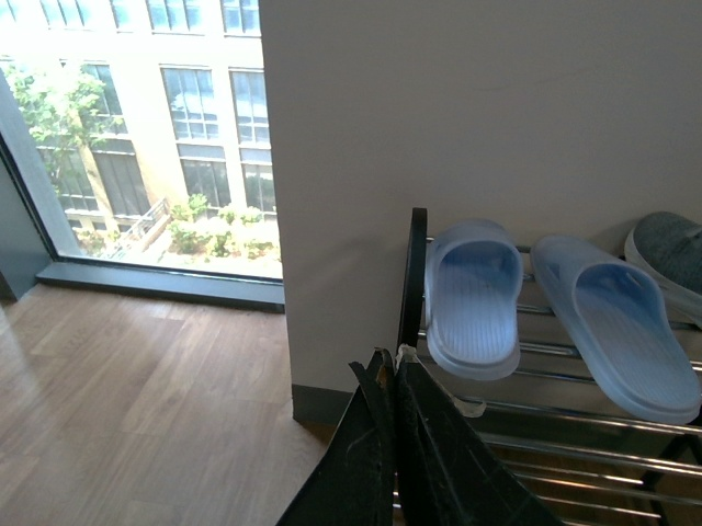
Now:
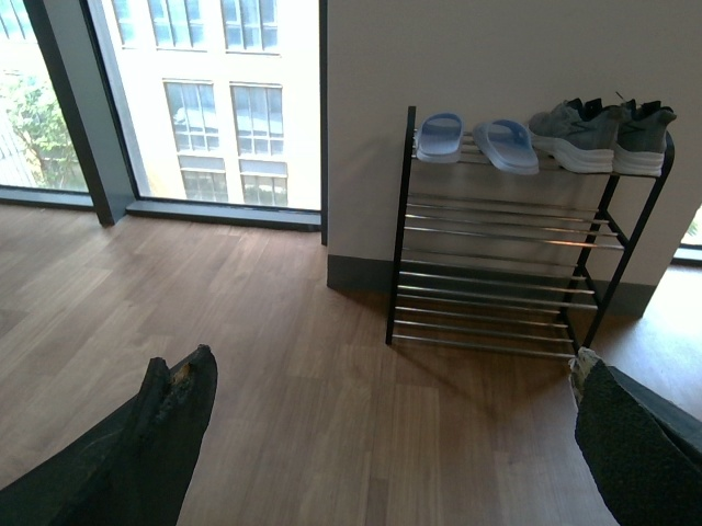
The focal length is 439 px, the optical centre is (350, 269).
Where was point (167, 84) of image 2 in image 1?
[164, 70]
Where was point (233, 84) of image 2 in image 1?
[232, 70]
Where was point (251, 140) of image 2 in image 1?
[252, 128]
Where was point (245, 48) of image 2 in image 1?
[243, 32]
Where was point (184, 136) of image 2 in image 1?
[183, 123]
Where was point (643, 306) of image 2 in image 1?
hidden
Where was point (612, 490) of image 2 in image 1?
on the gripper
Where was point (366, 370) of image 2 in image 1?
hidden
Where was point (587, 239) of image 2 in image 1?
hidden
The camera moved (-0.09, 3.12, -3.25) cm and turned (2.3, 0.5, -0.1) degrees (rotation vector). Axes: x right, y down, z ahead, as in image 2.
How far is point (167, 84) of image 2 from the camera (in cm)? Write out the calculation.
Match in image 1: (164, 70)
Lens distortion: small
Corrected for the turn = (164, 70) rotated by (-2.3, -0.5, 0.1) degrees = (163, 90)
Disparity in y = 90 − 84 = 6 px, too small to triangulate
Estimated depth ≈ 155.0 cm
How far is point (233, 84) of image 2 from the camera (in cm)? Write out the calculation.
Match in image 1: (232, 70)
Lens distortion: small
Corrected for the turn = (232, 70) rotated by (-2.3, -0.5, 0.1) degrees = (230, 90)
Disparity in y = 90 − 84 = 6 px, too small to triangulate
Estimated depth ≈ 150.8 cm
